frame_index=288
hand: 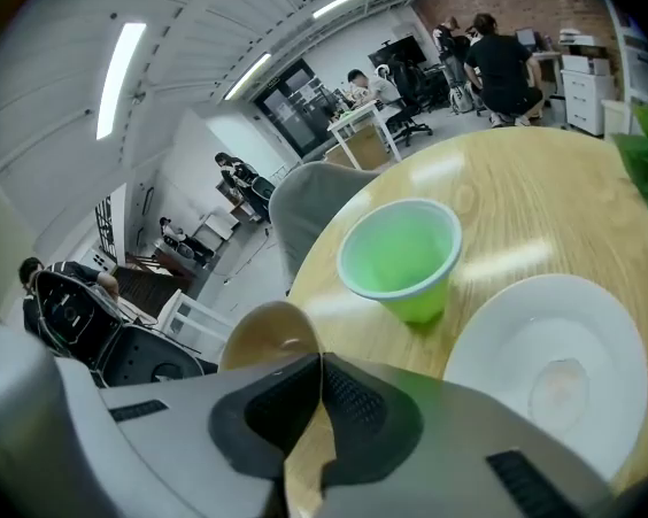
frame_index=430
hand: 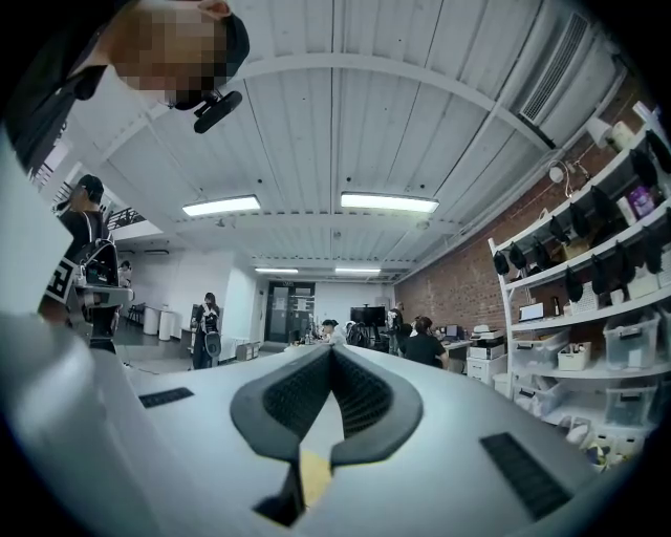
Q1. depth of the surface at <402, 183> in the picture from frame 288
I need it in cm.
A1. Approx. 26 centimeters.

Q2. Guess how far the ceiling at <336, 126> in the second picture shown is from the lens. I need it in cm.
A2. Approx. 124 centimeters.

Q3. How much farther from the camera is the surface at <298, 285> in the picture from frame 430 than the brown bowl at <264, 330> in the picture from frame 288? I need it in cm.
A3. 519 centimeters.

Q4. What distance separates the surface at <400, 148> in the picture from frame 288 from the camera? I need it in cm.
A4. Approx. 213 centimeters.

